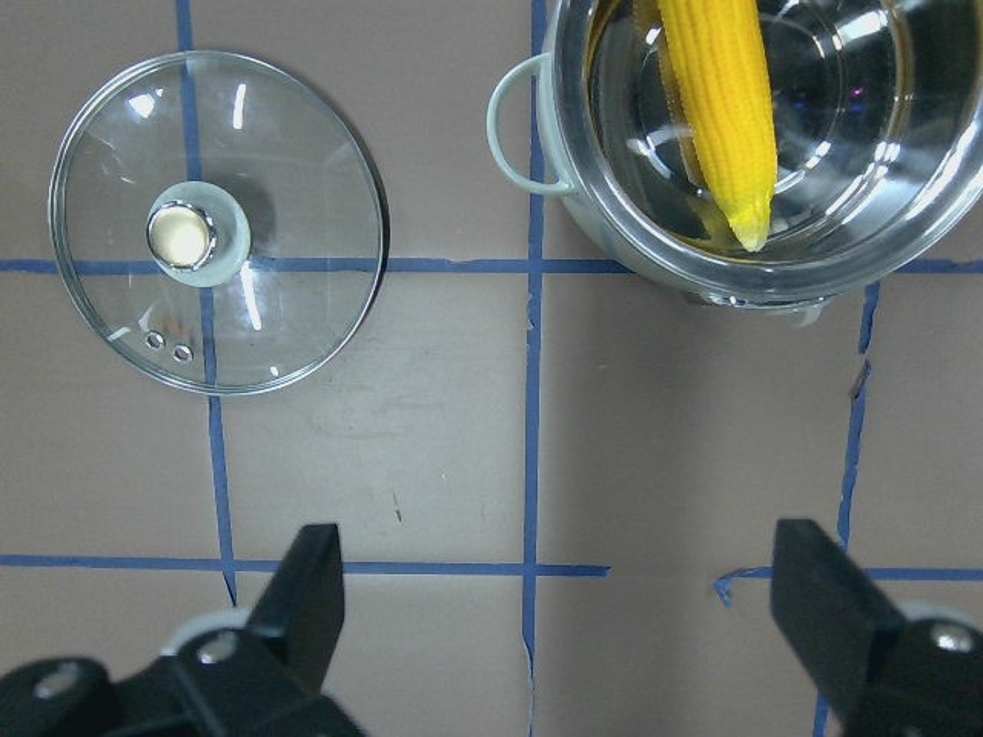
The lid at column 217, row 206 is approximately 23.9 cm in width.
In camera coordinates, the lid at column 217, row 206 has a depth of 46.9 cm.
